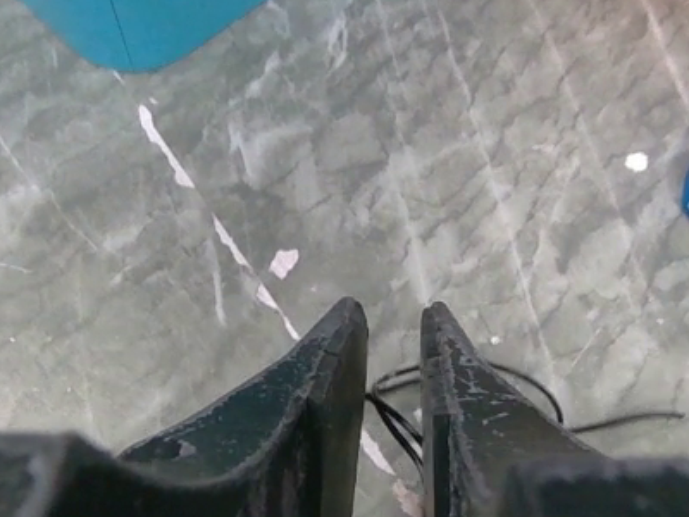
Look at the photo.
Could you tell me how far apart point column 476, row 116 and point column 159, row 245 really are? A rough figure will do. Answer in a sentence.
They're about 10 centimetres apart.
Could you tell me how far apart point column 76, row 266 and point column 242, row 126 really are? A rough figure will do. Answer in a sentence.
They're about 6 centimetres apart.
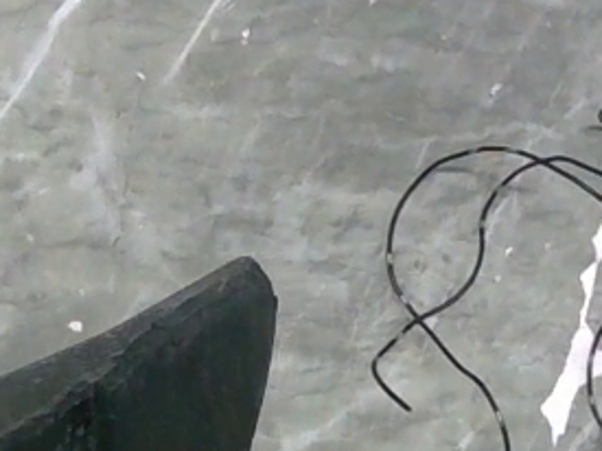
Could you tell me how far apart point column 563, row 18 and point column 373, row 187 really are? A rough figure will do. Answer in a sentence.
They're about 8 centimetres apart.
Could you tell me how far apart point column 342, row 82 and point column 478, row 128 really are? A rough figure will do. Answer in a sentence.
They're about 4 centimetres apart.
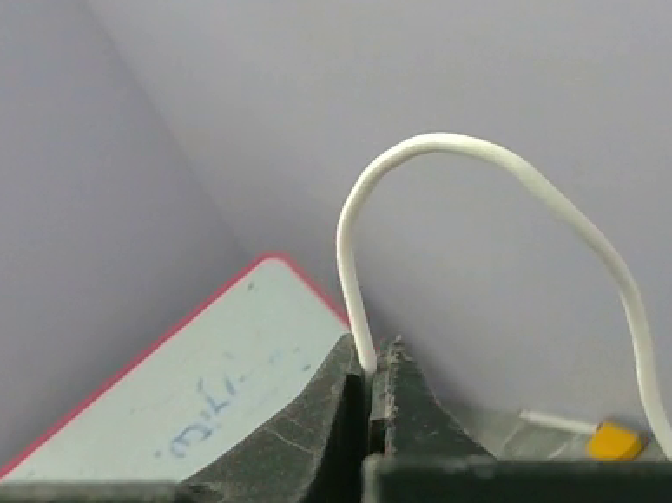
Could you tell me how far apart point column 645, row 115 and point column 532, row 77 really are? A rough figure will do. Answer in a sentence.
They're about 9 centimetres apart.
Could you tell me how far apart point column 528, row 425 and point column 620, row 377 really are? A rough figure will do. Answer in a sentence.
They're about 15 centimetres apart.
